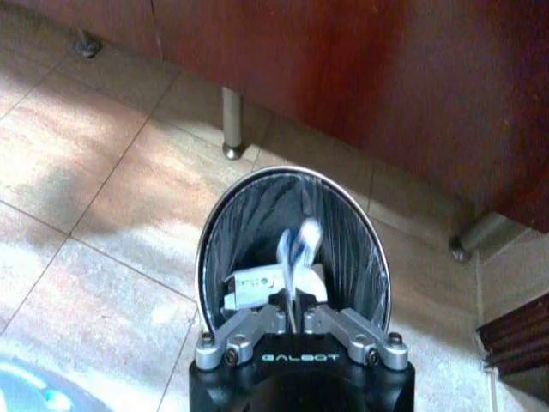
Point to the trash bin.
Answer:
(257,192)

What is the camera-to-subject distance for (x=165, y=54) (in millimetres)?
586

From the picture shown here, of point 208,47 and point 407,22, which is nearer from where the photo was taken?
point 407,22

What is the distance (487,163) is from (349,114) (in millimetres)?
247

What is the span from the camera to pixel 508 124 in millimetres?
437

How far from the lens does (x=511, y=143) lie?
45.3 cm

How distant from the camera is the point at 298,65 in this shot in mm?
501

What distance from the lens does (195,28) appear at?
0.529m

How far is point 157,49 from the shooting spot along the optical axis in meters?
0.583

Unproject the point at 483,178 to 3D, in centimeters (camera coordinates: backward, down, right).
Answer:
(-50.6, -4.8, 37.4)

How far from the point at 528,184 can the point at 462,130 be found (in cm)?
14.3

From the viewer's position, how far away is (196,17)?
1.686 feet

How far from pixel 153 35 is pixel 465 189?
0.658 metres

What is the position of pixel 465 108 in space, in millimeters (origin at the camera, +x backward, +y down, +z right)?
(-445, -125, 300)

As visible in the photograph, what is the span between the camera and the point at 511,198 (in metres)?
0.508

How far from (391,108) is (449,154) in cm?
12.5
